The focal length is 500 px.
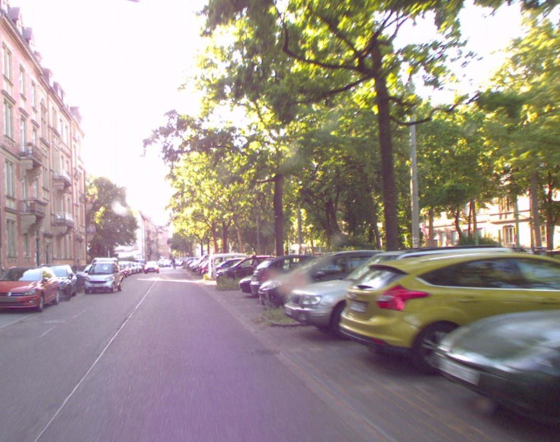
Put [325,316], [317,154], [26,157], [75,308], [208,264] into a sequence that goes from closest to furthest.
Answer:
[325,316], [75,308], [317,154], [26,157], [208,264]

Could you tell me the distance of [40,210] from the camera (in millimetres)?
31868

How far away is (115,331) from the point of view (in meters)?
10.3

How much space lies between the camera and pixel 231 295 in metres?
20.2

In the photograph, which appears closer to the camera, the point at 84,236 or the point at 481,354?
the point at 481,354

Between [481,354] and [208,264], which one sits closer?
[481,354]

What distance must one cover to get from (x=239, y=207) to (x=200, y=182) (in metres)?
5.89

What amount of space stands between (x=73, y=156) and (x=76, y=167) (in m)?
2.20

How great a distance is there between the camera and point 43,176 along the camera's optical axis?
3712cm

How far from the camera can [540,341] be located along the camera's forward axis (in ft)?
15.2

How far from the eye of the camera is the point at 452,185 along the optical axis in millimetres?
35771

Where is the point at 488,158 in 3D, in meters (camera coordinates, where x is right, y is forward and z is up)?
(13.75, 39.28, 4.11)

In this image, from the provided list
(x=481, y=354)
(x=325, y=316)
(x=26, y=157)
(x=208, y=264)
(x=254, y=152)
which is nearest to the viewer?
(x=481, y=354)

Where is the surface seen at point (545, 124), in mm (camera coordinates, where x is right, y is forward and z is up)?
(7950, 18273, 2902)

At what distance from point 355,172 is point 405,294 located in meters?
30.1

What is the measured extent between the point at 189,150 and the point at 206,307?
1035 centimetres

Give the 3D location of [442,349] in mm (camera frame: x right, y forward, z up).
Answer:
(1519, 5363, -1256)

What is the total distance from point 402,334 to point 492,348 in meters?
1.92

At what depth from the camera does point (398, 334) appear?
6.63 metres

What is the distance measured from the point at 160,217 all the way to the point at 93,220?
8.01m

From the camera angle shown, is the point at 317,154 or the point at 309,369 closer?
the point at 309,369

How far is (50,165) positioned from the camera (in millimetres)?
38834

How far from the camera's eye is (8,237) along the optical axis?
1110 inches
